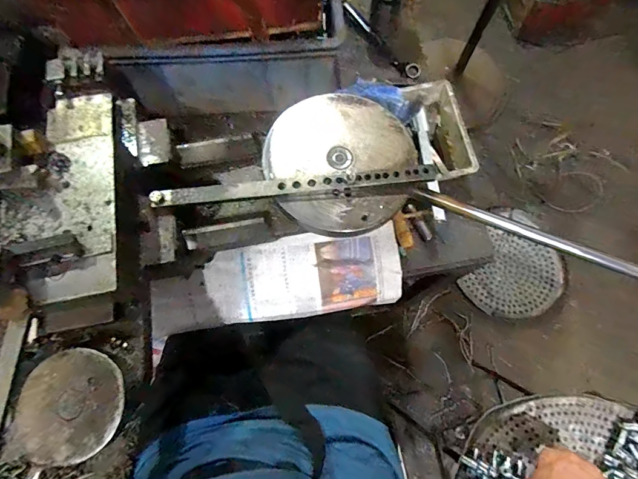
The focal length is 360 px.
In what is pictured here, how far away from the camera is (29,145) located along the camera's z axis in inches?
14.61

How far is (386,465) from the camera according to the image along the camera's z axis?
46.7cm

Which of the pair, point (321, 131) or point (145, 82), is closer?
point (321, 131)

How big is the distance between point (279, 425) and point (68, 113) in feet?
1.59

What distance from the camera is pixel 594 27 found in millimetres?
1573

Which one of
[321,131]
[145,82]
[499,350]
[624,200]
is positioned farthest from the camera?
[624,200]

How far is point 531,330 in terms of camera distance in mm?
1236

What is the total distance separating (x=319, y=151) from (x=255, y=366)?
0.36m

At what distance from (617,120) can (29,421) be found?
224.4cm

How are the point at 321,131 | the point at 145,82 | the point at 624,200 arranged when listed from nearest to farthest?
the point at 321,131 < the point at 145,82 < the point at 624,200

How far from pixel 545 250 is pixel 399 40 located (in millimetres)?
1021

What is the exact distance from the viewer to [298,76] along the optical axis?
58.7cm

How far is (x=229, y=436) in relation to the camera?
47.3 centimetres

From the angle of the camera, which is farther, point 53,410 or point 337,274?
point 337,274

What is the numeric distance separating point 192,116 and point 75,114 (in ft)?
0.63

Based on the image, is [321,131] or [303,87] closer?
[321,131]

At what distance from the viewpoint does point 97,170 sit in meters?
0.39

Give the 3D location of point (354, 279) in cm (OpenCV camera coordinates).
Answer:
(5.2, 5.8, 53.1)

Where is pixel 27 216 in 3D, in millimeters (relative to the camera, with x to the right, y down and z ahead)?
(-298, -24, 371)

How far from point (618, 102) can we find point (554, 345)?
1.21m

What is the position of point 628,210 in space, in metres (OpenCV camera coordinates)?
(1.146, -0.109, 1.344)

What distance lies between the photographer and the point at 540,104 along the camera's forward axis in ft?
5.89

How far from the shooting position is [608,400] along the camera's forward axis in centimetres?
53.9
